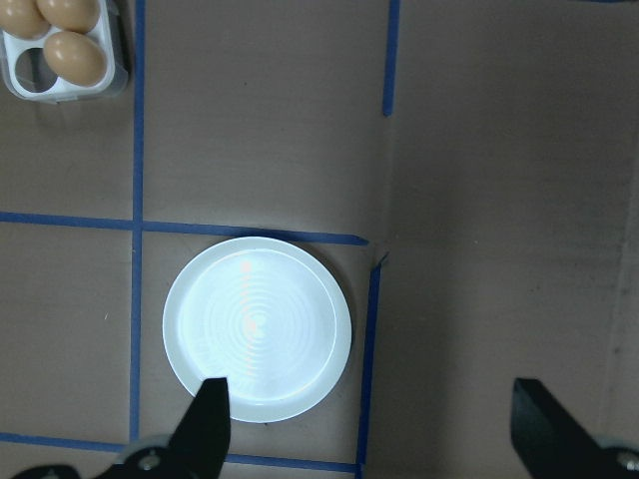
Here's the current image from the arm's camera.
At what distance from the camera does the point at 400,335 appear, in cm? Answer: 46.0 centimeters.
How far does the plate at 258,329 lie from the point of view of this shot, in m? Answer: 0.462 meters.
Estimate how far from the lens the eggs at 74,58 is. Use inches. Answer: 15.3 inches.
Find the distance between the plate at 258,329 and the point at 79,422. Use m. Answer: 0.219 meters.
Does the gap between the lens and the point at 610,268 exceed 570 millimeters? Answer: No.
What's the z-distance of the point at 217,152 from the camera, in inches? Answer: 17.6 inches.
